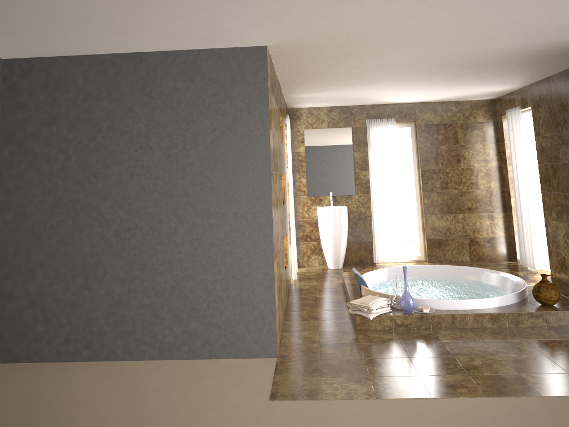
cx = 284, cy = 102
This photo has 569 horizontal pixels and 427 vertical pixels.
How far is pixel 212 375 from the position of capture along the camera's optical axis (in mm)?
3440

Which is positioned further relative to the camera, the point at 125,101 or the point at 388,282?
the point at 388,282

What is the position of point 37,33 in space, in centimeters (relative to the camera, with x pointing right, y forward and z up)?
(-182, 355, 52)

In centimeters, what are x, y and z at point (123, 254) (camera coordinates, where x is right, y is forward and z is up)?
(-131, 391, -123)

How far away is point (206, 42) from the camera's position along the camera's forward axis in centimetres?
395

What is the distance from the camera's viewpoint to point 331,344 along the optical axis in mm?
3966

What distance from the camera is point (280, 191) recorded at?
4.99 m

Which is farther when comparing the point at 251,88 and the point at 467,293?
the point at 467,293

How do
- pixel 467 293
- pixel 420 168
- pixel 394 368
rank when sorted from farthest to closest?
pixel 420 168 → pixel 467 293 → pixel 394 368

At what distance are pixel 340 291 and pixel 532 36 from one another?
3.60 m

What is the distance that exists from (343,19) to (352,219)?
4.79 m

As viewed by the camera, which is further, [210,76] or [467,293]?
[467,293]

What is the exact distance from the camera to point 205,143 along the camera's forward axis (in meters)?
4.01

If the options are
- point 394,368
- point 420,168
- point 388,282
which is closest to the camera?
point 394,368

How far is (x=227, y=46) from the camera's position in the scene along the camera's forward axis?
13.4ft

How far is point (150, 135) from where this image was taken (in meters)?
4.05

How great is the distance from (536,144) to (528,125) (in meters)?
1.01

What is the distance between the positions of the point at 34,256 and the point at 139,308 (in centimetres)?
98

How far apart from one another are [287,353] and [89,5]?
9.82 ft

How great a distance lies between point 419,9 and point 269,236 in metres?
2.09

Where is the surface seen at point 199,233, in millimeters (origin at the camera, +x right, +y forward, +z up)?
(-689, 3903, -1058)

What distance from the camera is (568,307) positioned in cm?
435

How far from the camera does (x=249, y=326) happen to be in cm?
377
